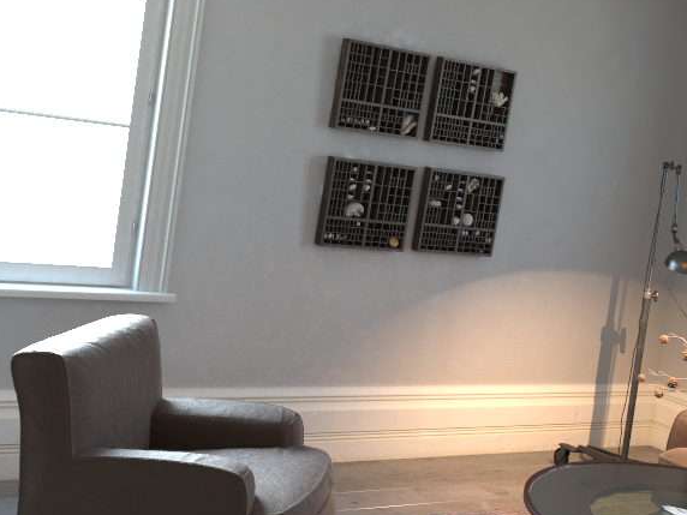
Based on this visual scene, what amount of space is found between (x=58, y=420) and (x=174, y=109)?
1700 millimetres

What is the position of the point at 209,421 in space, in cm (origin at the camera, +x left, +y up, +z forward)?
(46, -57, 375)

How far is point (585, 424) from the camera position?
5.99 m

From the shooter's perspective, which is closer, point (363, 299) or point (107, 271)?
point (107, 271)

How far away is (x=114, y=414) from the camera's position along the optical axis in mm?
3415

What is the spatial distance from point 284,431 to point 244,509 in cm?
65

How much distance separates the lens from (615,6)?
18.6 ft

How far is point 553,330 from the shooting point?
5.81 meters

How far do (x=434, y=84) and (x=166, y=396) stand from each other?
1.92m

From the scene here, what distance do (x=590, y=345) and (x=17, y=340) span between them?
316 centimetres

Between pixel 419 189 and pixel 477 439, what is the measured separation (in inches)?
54.1

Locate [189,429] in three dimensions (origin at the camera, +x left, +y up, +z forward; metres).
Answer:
(0.54, -0.59, 3.76)

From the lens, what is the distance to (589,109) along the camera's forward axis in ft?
18.7

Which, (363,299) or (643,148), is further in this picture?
(643,148)

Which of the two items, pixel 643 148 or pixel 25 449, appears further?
pixel 643 148

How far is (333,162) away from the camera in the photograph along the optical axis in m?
4.83

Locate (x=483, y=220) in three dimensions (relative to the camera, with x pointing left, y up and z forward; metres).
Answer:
(-0.71, 0.19, 5.36)

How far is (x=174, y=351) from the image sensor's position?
466 cm

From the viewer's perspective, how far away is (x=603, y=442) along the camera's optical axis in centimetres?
609

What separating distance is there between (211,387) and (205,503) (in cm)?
170

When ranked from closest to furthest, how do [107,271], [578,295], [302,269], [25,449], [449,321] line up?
[25,449] < [107,271] < [302,269] < [449,321] < [578,295]

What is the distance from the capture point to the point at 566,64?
5.56 m

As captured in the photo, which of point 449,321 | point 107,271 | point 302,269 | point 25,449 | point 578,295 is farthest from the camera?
point 578,295
